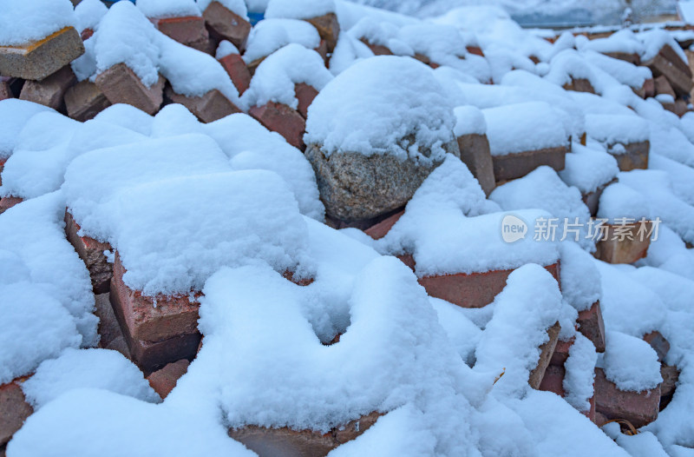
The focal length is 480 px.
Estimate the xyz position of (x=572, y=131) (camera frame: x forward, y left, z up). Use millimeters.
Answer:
(3049, -1419, 610)

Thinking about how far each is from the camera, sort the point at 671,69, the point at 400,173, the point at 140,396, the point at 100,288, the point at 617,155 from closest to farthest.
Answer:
1. the point at 140,396
2. the point at 100,288
3. the point at 400,173
4. the point at 617,155
5. the point at 671,69

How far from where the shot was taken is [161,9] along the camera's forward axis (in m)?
2.76

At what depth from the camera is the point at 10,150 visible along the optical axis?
196cm

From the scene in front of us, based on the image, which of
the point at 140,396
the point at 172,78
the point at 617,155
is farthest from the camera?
the point at 617,155

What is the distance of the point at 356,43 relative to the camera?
3.56 m

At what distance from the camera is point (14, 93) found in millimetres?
2264

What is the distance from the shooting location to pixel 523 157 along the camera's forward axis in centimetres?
255

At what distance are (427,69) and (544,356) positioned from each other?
1280 millimetres

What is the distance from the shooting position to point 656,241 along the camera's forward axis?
2920 mm

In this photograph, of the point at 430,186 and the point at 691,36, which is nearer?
the point at 430,186

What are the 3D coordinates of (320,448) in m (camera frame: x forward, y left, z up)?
(1.06, 0.06, -0.48)

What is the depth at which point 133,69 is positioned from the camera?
2217 mm

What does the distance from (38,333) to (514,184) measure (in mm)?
2140

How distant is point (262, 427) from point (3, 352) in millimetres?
618

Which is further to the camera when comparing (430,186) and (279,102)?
(279,102)

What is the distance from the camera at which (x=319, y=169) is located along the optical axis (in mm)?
2045

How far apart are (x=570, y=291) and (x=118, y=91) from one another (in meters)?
2.10

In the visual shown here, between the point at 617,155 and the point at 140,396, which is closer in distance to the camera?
the point at 140,396

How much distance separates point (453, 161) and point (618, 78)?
154 inches

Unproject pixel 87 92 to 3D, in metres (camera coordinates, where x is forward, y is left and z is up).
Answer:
(2.26, 1.22, 0.64)

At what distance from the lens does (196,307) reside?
1265 millimetres

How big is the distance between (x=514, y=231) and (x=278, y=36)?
6.53ft
